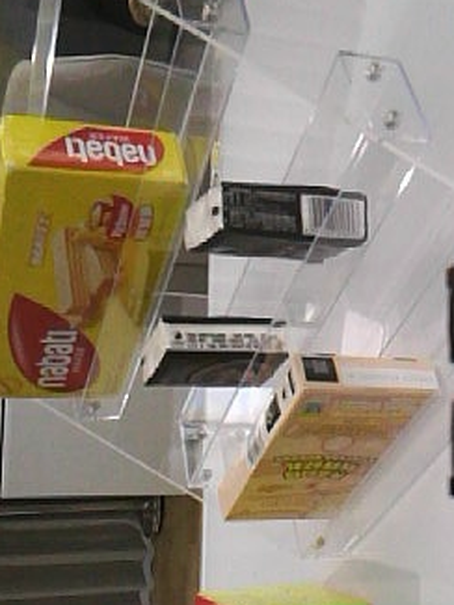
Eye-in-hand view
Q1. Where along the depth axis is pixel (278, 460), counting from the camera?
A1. Roughly 21 inches from the viewpoint.

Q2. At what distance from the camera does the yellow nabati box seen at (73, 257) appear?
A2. About 20 inches.

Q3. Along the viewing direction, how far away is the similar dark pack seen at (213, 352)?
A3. It's roughly 20 inches from the lens.

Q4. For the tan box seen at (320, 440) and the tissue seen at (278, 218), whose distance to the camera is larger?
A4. The tan box, it's more distant.

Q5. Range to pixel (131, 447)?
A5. It's roughly 24 inches from the lens.

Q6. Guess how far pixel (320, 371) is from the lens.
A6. 19 inches from the camera.

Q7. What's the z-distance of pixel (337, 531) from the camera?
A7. The camera is 23 inches from pixel (337, 531).

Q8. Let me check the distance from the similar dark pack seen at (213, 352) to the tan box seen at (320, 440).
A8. That's roughly 3 inches.

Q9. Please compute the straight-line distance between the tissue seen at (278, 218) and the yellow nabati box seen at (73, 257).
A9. ~5 inches

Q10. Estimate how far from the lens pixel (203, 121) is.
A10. Depth: 18 inches.

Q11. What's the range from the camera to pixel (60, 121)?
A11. Estimated at 18 inches.

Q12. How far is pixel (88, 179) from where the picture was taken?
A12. Looks like 18 inches.

